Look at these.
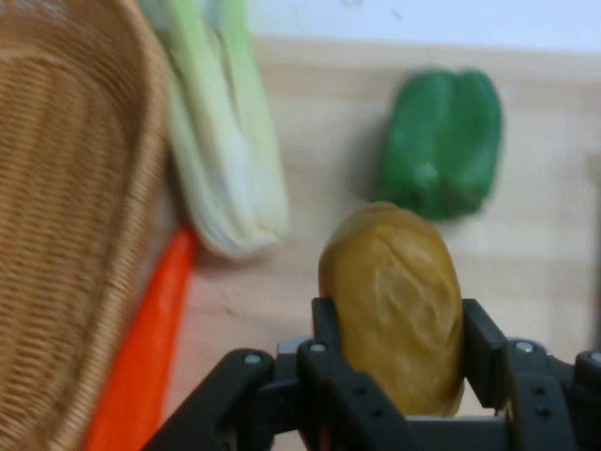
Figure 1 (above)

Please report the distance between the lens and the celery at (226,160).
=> 31.0 centimeters.
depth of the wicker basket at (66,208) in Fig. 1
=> 34.9 centimeters.
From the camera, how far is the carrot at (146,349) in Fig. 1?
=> 30.1 centimeters.
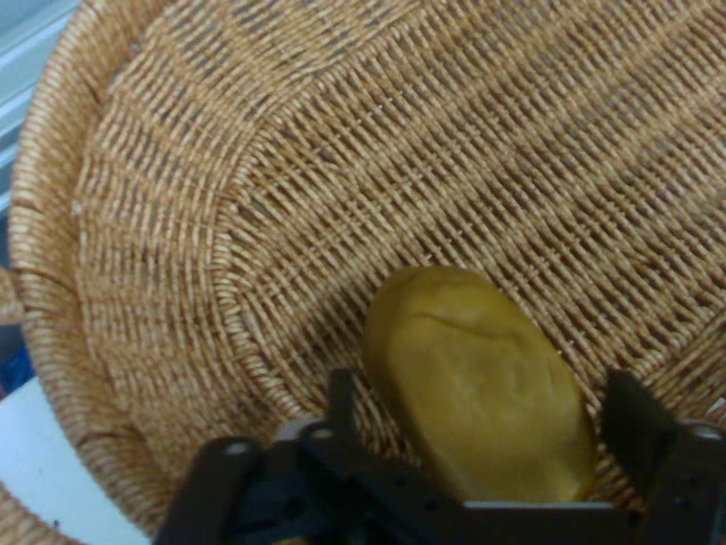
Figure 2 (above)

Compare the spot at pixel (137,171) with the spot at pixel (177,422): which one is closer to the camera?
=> The spot at pixel (177,422).
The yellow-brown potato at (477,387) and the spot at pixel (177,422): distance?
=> 9.5 centimeters.
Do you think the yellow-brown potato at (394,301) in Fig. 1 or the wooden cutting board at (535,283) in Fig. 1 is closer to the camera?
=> The yellow-brown potato.
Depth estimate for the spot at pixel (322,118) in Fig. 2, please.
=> 27.9 centimeters.
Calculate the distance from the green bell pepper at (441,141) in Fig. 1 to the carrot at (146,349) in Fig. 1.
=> 18.8 centimeters.
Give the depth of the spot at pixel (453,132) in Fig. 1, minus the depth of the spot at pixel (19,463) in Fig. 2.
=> 4.3 centimeters.
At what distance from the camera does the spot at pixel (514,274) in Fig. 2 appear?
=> 25.4 centimeters.
